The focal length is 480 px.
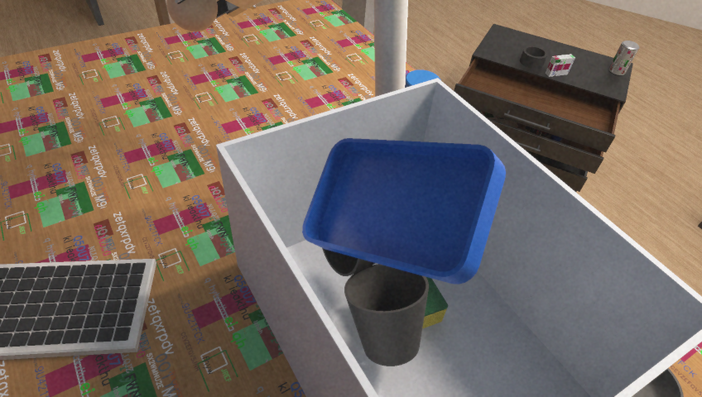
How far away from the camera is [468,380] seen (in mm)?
580

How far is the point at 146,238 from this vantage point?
2.282 ft

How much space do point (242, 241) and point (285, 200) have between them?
3.23 inches

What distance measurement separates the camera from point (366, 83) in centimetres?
100.3

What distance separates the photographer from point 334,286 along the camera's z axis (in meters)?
0.658

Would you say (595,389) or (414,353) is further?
(595,389)

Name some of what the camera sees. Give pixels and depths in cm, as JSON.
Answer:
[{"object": "cup", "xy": [387, 327], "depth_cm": 48.5}, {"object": "tray", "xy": [407, 205], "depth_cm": 46.3}]

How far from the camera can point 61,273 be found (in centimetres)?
62.8

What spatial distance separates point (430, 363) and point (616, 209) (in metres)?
1.756

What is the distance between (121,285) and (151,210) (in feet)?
0.476

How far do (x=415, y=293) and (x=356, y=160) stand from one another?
0.161m

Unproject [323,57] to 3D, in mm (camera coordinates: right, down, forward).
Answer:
(-61, -310, 1063)

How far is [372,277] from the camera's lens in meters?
0.553

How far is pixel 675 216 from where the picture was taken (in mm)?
2016

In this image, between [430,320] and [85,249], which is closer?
[430,320]

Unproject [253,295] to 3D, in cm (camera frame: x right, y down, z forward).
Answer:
(-12.9, 12.9, 64.1)

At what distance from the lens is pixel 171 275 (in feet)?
2.155

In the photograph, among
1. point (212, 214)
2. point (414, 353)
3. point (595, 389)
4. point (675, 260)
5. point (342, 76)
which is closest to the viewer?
point (414, 353)
